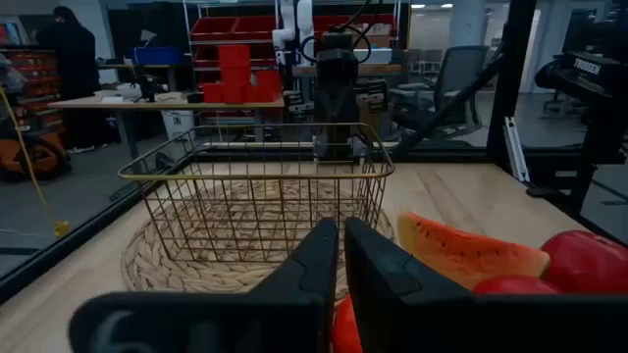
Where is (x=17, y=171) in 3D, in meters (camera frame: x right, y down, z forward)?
(-3.114, -0.088, 3.273)

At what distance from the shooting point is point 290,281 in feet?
0.21

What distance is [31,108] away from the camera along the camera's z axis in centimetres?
350.5

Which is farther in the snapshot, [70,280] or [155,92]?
[155,92]

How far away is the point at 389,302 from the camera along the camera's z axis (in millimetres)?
65

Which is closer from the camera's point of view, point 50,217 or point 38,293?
point 38,293

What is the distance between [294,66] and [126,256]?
7.347 feet

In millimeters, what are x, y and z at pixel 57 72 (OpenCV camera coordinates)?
(-3063, -1273, 3716)

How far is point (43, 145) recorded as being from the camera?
3.20 m

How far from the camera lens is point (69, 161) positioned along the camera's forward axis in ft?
11.25

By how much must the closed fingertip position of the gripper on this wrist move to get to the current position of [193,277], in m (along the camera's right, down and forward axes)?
(-0.151, 0.094, 0.254)

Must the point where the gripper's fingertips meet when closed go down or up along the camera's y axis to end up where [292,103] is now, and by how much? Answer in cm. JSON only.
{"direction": "up", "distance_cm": 15.9}

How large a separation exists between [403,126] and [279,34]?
5.026 ft

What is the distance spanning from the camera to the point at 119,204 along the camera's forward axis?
0.53 meters

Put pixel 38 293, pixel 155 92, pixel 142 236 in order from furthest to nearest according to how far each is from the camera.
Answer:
pixel 155 92
pixel 142 236
pixel 38 293

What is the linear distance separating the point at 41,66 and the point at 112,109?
86.65 inches

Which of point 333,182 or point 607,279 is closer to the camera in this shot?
point 607,279

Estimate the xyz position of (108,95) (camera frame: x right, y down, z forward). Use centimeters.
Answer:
(-170.1, -68.8, 257.4)

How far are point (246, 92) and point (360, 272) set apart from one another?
227.8 centimetres

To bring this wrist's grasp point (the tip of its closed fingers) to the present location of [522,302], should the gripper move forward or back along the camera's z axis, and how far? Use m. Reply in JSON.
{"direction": "back", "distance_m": 0.074}

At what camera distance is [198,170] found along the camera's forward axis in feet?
2.40

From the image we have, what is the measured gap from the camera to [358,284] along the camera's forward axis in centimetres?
8.8

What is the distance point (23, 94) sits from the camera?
3511 millimetres

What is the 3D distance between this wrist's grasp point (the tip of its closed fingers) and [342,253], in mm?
297

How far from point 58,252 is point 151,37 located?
14.653 feet

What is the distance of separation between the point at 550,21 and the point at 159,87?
5645mm

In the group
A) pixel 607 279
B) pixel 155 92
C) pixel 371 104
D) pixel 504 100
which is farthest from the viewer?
pixel 155 92
